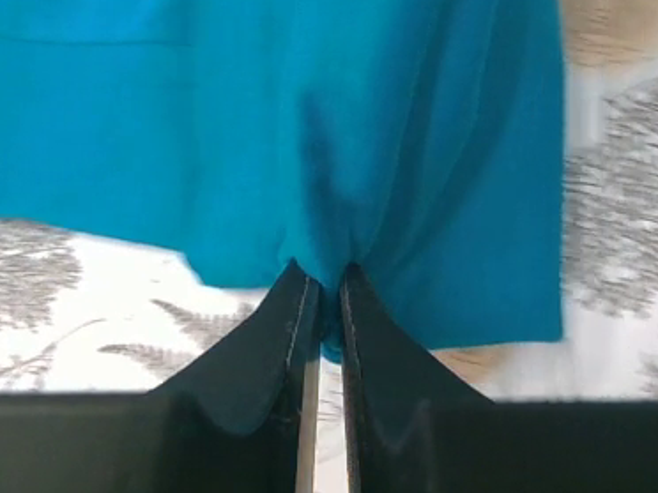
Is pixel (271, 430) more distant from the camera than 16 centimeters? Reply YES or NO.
NO.

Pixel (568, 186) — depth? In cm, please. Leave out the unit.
20

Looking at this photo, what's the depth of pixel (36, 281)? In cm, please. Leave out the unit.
26

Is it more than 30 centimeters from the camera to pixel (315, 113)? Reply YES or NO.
NO.

